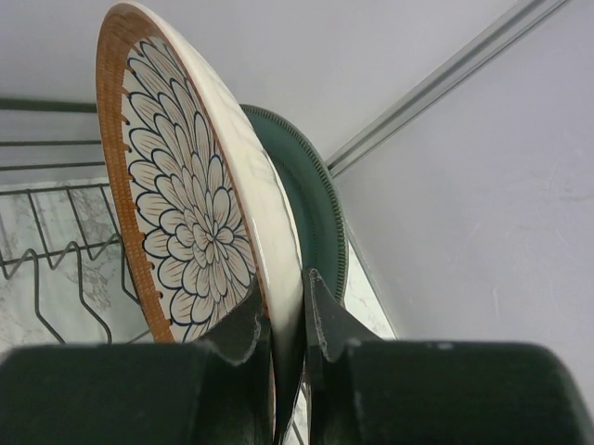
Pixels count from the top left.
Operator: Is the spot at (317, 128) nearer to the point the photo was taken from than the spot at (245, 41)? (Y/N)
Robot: N
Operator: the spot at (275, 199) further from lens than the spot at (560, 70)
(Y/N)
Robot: N
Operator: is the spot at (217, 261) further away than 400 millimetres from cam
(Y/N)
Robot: N
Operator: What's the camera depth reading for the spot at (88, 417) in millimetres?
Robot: 30 millimetres
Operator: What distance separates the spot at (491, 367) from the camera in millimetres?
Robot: 33 millimetres
